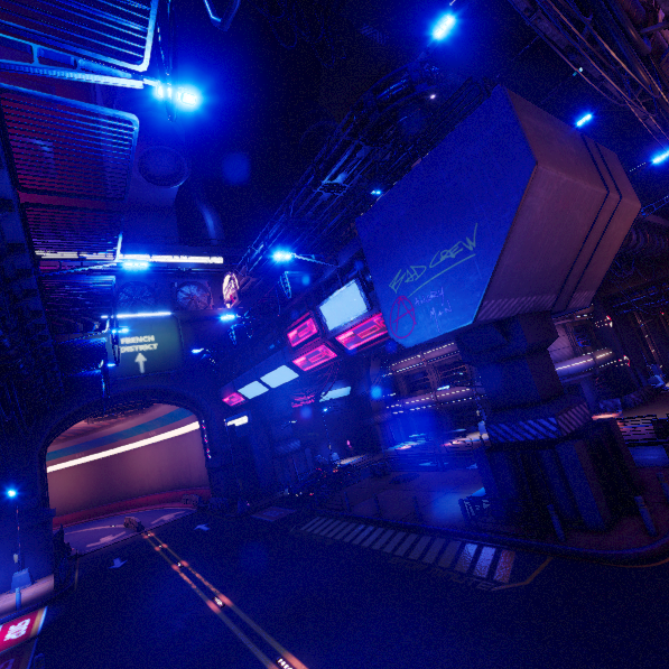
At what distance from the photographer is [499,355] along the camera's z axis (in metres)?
14.4

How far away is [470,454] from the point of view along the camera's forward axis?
90.3ft

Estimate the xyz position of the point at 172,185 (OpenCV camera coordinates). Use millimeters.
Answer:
(-17130, -15750, 37659)

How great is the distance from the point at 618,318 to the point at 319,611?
39506 millimetres

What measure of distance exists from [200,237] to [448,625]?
50.7 m

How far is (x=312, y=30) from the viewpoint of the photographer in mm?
57154

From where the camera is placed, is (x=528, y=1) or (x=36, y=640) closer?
(x=528, y=1)

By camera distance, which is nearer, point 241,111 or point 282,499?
point 282,499

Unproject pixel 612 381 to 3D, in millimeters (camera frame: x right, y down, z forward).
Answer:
(25470, 4291, 32794)

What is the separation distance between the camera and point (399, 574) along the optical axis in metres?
12.6

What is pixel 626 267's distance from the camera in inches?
1229

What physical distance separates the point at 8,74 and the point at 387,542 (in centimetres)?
6295

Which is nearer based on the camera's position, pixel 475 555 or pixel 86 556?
pixel 475 555

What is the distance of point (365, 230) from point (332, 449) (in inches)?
1229

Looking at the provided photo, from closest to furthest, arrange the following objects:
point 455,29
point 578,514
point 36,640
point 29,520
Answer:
point 578,514 → point 455,29 → point 36,640 → point 29,520

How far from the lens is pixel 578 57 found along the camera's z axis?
1025 centimetres

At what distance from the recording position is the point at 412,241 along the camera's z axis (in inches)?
530

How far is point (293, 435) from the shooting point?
35.9 m

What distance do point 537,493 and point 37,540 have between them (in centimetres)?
3145

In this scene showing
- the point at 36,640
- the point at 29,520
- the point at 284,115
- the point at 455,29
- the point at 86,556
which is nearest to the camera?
the point at 455,29

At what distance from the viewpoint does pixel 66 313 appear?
14.9 metres

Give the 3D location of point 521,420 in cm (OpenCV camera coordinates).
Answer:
(719, 331, 1380)

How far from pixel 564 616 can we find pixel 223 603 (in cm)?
1176
